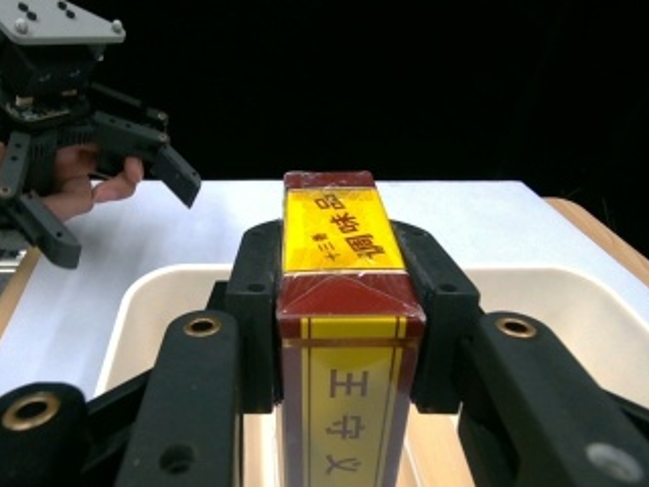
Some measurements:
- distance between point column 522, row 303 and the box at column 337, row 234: 7.4in
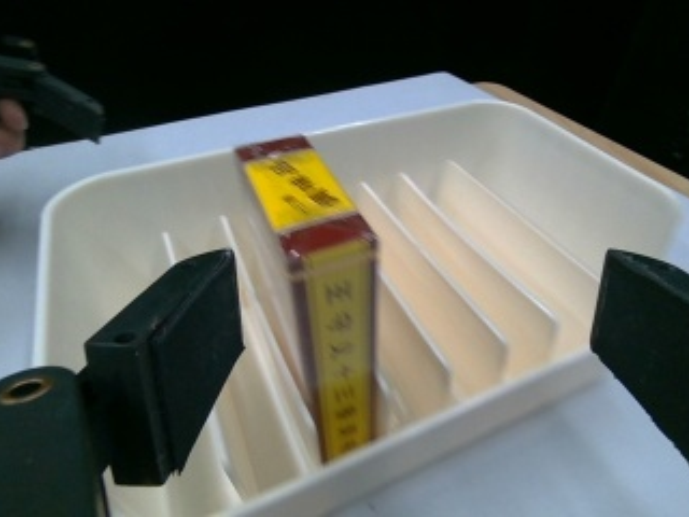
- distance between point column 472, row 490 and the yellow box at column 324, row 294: 4.9in
